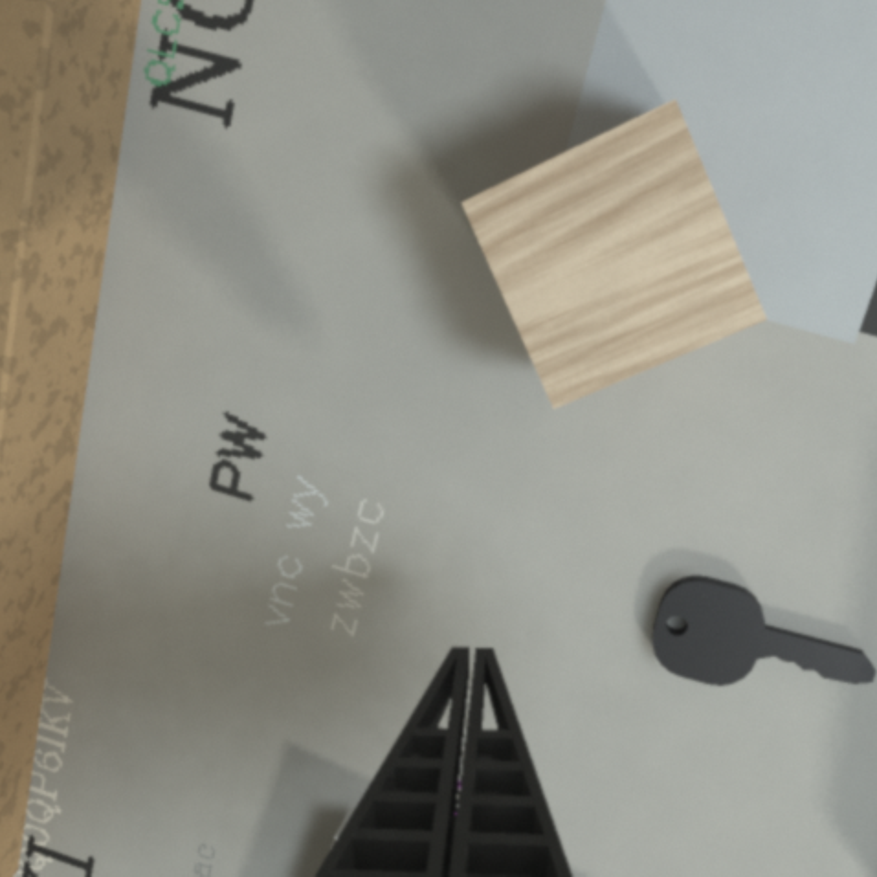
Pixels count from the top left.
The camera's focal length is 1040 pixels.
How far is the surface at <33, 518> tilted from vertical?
0°

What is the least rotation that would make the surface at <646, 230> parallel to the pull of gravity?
90°

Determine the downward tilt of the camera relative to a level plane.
73°

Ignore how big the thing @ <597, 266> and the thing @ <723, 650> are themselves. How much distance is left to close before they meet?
44 mm

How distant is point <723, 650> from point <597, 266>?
82 mm

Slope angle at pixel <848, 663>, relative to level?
1°

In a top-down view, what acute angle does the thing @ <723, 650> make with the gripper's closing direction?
12°

